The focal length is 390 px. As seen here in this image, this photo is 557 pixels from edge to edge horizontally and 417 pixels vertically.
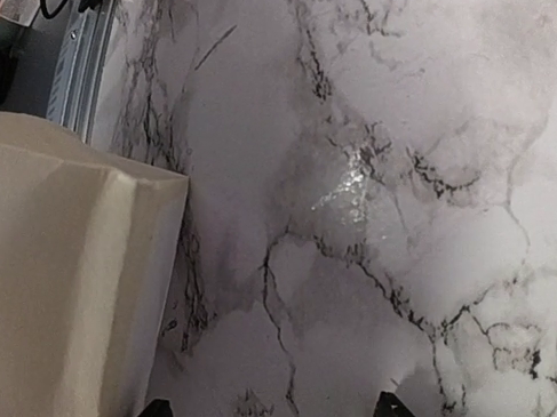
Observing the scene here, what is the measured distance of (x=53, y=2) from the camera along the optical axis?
45.3 centimetres

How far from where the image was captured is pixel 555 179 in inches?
3.05

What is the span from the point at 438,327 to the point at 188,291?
97mm

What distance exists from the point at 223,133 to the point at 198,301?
0.066 m

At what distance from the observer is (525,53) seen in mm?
85

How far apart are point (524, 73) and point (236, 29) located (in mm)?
119

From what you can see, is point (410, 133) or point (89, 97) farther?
point (89, 97)

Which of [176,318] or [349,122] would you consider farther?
[176,318]

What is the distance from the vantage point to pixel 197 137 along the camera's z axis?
16.3 cm

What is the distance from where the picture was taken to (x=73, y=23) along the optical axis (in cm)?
33.6

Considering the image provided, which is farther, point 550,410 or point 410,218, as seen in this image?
point 410,218

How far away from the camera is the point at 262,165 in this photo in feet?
0.448

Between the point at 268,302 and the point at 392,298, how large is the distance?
0.140 ft

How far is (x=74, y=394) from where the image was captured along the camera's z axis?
72 millimetres

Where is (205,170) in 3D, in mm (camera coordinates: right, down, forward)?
(-29, -15, 156)

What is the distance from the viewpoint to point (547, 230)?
0.077m

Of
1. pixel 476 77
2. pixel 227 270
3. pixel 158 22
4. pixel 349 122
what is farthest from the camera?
pixel 158 22

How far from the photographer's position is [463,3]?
0.097 metres

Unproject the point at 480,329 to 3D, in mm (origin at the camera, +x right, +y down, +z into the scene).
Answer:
(49, 29, 83)

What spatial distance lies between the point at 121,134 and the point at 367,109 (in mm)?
150

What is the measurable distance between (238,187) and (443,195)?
74 mm

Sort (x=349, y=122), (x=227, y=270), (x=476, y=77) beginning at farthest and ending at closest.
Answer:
(x=227, y=270)
(x=349, y=122)
(x=476, y=77)

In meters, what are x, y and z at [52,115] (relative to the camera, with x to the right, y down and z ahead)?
(-0.206, -0.086, 0.314)
